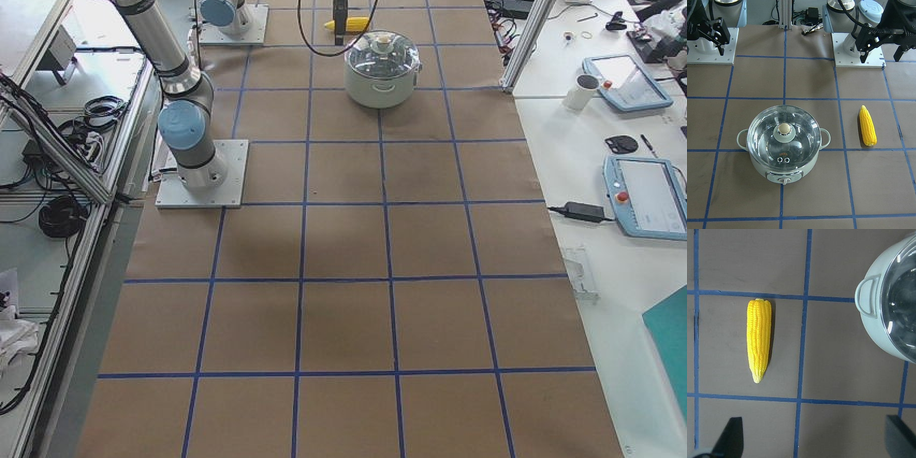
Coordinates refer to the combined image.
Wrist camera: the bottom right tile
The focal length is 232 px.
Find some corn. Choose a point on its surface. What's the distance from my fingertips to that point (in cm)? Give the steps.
Where the fingertips would meet: at (811, 421), depth ≈ 16.0 cm
Corn: at (758, 339), depth ≈ 48.0 cm
Forward = object depth − fingertip depth = 48.0 − 16.0 = 32.0 cm
Right of the fingertips ≈ -8.6 cm
Down from the fingertips ≈ -5.4 cm
Straight-line distance = √(forward² + right² + down²) = √(32.0² + (-8.6)² + (-5.4)²) = 33.6 cm
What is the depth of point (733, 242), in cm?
49.6
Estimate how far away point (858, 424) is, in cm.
55.3
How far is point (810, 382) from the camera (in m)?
0.54
